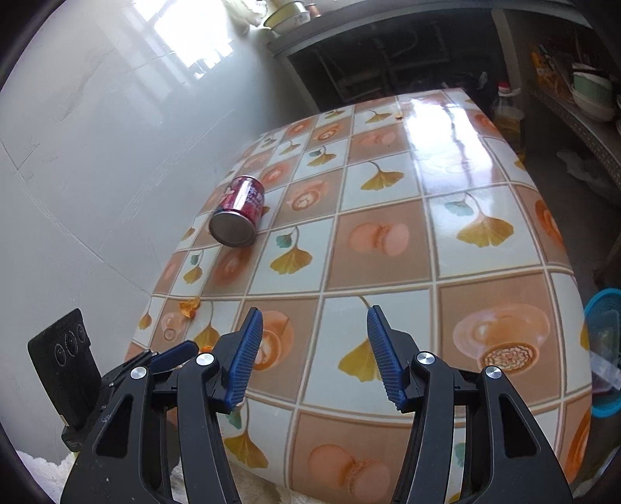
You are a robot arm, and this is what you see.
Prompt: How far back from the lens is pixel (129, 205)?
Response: Somewhere near 377 millimetres.

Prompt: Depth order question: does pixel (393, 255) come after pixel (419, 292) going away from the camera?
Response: Yes.

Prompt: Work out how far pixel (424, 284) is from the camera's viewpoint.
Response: Maybe 167 millimetres.

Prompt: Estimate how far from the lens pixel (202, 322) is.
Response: Roughly 266 millimetres.

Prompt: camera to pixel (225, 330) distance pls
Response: I'd estimate 239 millimetres.

